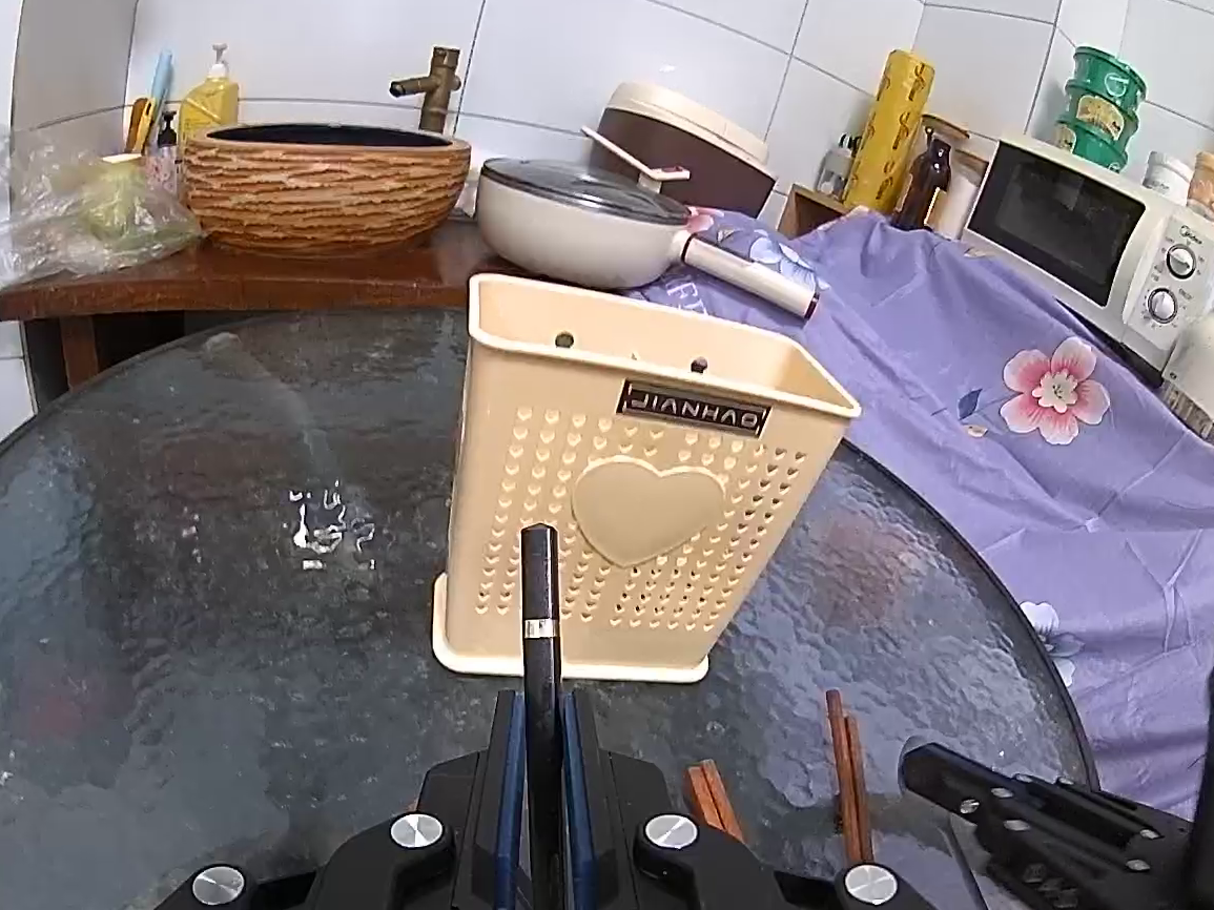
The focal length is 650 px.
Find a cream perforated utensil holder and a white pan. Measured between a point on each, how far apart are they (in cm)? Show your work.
Cream perforated utensil holder: pixel (633, 487), depth ~ 22.4 cm
White pan: pixel (580, 224), depth ~ 68.3 cm
Offset in the image plane ~ 34.7 cm
Depth offset = 68.3 - 22.4 = 45.9 cm
Straight-line distance = sqrt(offset in the image plane**2 + depth offset**2) = sqrt(34.7**2 + 45.9**2) = 57.5 cm
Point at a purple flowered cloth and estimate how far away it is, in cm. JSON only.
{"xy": [1023, 466], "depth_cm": 64.5}
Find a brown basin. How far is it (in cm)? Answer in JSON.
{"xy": [327, 186], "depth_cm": 59.4}
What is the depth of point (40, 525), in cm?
28.2
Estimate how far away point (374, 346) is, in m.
0.526
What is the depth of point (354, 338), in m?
0.532
